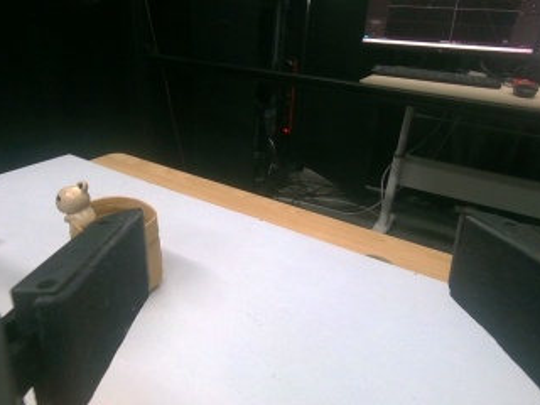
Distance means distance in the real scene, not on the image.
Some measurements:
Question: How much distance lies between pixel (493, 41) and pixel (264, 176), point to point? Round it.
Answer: roughly 1.2 m

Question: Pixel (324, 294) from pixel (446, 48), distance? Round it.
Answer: roughly 1.4 m

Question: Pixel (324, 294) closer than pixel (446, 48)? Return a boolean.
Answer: true

